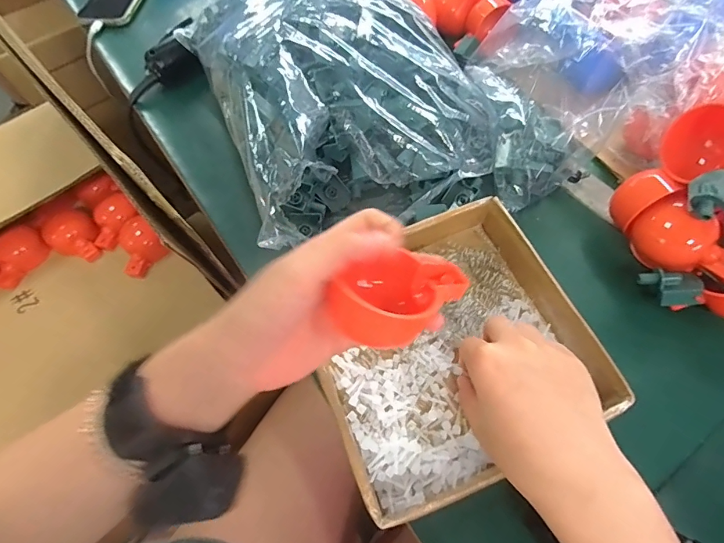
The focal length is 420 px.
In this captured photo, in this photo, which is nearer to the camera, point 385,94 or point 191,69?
point 385,94

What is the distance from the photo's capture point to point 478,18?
1.610ft

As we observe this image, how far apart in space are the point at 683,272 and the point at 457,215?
0.632 ft

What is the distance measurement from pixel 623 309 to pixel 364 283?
0.248 m

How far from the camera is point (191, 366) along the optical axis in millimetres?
238

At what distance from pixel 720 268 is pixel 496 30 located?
30.3 centimetres

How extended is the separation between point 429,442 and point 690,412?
0.650 feet

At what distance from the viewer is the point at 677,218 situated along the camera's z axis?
0.332 meters

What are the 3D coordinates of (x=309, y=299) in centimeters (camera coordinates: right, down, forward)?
(-2.6, 1.4, 22.1)

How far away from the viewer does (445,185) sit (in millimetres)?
398

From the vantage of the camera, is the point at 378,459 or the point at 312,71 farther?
the point at 312,71

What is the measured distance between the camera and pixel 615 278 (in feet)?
1.203

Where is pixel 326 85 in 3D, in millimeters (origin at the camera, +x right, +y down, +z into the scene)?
(-32, -174, 385)

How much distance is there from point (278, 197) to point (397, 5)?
0.237m

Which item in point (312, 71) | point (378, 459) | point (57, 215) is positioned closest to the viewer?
point (378, 459)

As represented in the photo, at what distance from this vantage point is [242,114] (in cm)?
37.7

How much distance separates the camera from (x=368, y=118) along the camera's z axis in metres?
0.388

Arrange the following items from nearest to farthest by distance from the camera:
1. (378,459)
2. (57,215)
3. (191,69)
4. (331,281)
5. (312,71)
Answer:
(331,281) < (378,459) < (312,71) < (191,69) < (57,215)

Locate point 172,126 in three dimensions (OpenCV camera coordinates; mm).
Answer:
(-222, -172, 502)

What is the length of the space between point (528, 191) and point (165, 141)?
0.404 metres

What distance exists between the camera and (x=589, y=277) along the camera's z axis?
14.62 inches

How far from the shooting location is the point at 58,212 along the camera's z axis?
604 mm

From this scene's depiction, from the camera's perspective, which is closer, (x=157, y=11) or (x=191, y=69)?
(x=191, y=69)
